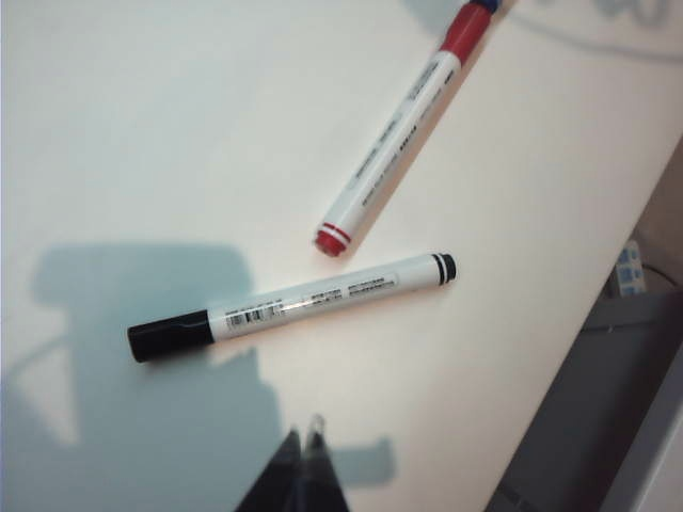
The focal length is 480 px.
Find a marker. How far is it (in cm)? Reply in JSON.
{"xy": [345, 218], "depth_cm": 21.6}
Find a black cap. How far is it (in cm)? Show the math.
Position in the image: (160, 338)
Opposite edges: (166, 319), (174, 351)
Span in pixels = sqrt((174 - 166)^2 + (351 - 319)^2) = 33 px
Real span ≈ 1.3 cm
Depth = focal length * real span / span in pixels = 480 * 1.3 / 33 = 18.9 cm
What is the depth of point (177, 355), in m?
0.209
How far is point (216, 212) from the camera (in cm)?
21.9
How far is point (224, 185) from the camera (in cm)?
22.0
